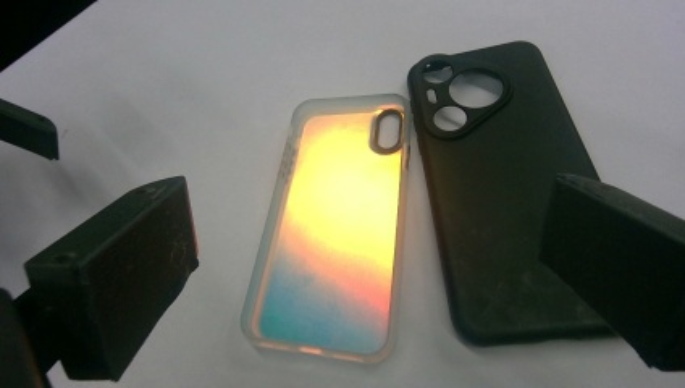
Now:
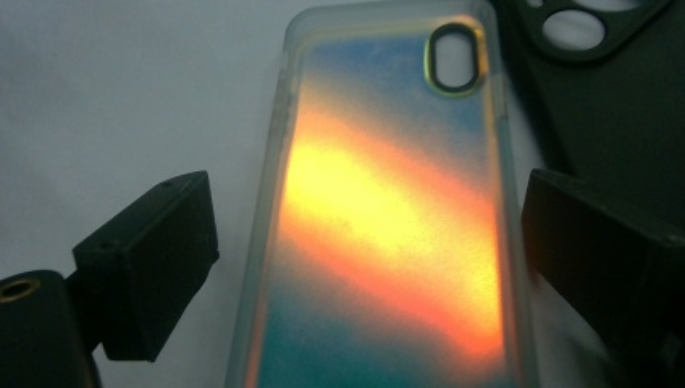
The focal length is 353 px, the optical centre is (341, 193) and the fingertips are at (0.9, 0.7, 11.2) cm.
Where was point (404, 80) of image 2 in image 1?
[359, 143]
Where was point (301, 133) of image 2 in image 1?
[298, 172]
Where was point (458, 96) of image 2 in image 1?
[387, 154]
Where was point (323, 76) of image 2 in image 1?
[314, 139]
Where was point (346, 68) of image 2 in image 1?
[327, 135]
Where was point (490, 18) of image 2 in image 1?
[407, 108]
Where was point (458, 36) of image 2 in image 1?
[393, 116]
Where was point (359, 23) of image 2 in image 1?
[337, 107]
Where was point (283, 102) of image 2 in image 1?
[288, 156]
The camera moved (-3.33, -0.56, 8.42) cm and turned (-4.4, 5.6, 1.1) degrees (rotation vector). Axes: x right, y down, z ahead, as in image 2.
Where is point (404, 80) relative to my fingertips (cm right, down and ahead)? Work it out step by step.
Same point in image 1: (359, 143)
Lens distortion: small
Without the rotation = (359, 143) rotated by (4.4, -5.6, -1.1) degrees = (323, 115)
Disparity in x = 323 - 404 = -81 px
Pixels from centre = 323 - 341 = -18 px
Depth = (focal length × move right - pixels from centre × move ahead) / disparity = (353 × (-3.33) - (-18) × 8.42) / (-81) = (-1175.49 - (-151.56)) / (-81) = -1023.93 / (-81) = 12.6 cm
Right of the camera = (x - centre x) × depth / focal length = (404 - 341) × 12.6 / 353 = 2.2 cm
Down from the camera = (y - centre y) × depth / focal length = (80 - 193) × 12.6 / 353 = -4.0 cm
From the fingertips = (right, down, depth) - fingertips = (2.2, -4.0, 12.6) - (0.9, 0.7, 11.2) = (1.3, -4.7, 1.4) cm
Would the fingertips close on that exact spot? no
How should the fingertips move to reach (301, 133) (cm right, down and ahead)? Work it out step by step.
Same point in image 1: (298, 172)
Lens distortion: small
Without the rotation = (298, 172) rotated by (4.4, -5.6, -1.1) degrees = (261, 145)
Disparity in x = 261 - 301 = -40 px
Pixels from centre = 261 - 341 = -80 px
Depth = (focal length × move right - pixels from centre × move ahead) / disparity = (353 × (-3.33) - (-80) × 8.42) / (-40) = (-1175.49 - (-673.6)) / (-40) = -501.89 / (-40) = 12.5 cm
Right of the camera = (x - centre x) × depth / focal length = (301 - 341) × 12.5 / 353 = -1.4 cm
Down from the camera = (y - centre y) × depth / focal length = (133 - 193) × 12.5 / 353 = -2.1 cm
From the fingertips = (right, down, depth) - fingertips = (-1.4, -2.1, 12.5) - (0.9, 0.7, 11.2) = (-2.3, -2.8, 1.3) cm
Would the fingertips close on that exact spot? no
